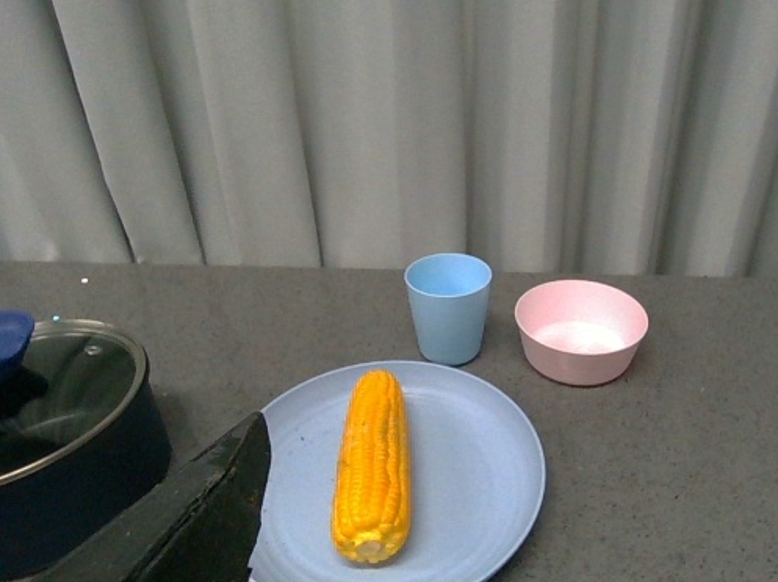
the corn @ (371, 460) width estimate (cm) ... 4.7
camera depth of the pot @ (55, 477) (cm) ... 36.8
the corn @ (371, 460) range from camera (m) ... 0.406
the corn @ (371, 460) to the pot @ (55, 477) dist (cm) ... 18.7
